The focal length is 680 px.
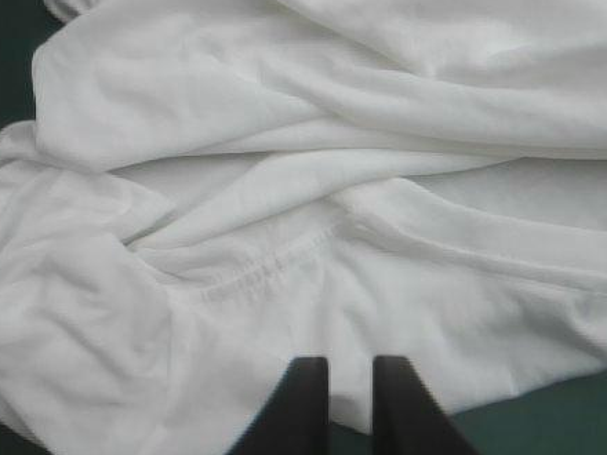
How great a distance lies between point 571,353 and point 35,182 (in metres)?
0.23

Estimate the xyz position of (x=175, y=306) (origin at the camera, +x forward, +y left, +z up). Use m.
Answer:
(0.274, 0.050, -0.031)

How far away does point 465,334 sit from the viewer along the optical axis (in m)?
0.26

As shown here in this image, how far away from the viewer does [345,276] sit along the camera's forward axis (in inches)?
10.80

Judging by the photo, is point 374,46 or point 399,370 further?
point 374,46

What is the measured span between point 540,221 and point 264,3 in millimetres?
156

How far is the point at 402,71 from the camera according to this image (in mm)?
301

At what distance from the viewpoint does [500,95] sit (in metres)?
0.27

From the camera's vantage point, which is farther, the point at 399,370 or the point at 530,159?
the point at 530,159

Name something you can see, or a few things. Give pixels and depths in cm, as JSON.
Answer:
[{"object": "white T-shirt", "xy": [396, 137], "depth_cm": 28.6}]

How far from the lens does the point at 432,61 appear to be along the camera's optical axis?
0.959 ft

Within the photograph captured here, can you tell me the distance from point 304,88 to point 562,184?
0.384 ft

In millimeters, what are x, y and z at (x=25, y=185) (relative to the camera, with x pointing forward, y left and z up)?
(294, 115, 18)

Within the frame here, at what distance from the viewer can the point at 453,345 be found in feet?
0.86

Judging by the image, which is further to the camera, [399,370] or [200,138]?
[200,138]

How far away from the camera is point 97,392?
0.27 meters

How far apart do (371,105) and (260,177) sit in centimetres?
5.6

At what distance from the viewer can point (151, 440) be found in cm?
25.7
